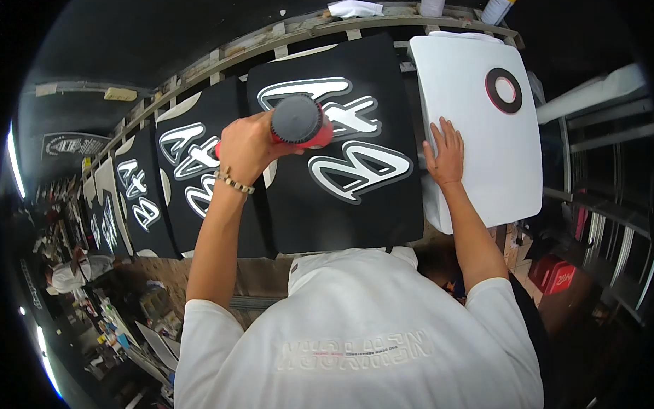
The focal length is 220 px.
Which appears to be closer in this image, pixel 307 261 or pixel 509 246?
pixel 307 261

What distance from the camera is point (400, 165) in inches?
20.17

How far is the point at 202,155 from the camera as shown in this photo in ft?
1.953

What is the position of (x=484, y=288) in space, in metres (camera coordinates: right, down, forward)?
(0.238, 0.129, 0.249)

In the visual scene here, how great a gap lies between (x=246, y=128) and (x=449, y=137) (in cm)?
44.1

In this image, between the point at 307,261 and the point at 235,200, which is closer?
the point at 235,200

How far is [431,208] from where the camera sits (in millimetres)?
575

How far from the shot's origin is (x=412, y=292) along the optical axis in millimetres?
303

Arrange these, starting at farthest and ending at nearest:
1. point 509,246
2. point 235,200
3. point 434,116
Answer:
point 509,246 > point 434,116 > point 235,200

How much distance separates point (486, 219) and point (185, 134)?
97.0 cm

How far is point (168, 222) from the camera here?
677 mm

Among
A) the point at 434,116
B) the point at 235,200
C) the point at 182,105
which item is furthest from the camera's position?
the point at 182,105

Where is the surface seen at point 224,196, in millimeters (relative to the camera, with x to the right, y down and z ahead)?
(-149, -12, 292)

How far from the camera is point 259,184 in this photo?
0.587 meters

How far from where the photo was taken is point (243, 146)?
281 mm

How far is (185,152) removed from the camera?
0.608 m

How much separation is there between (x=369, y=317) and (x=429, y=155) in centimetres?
38.8

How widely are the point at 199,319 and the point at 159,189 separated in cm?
65.1

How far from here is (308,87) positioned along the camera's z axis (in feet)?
1.668

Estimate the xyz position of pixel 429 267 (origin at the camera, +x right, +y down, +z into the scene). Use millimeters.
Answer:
(507, 314, 968)

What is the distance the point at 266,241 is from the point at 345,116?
41.3 cm

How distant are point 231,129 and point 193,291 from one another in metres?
0.273
